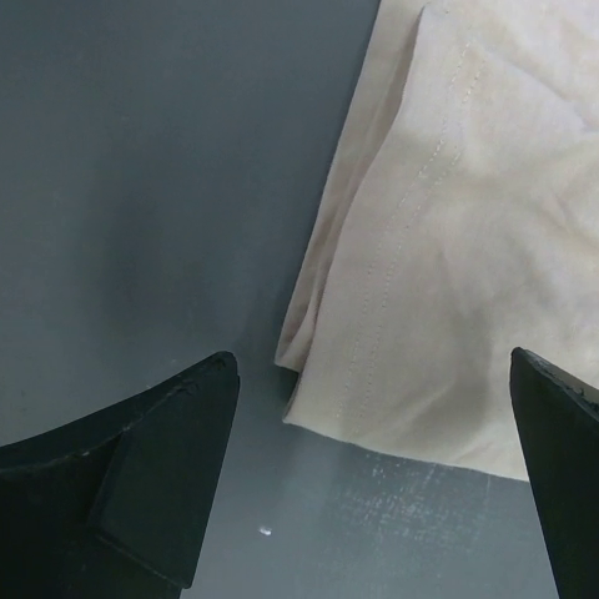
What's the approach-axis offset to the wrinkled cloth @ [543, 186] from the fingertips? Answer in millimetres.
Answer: 59
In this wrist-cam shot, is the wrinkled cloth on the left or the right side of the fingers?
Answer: right
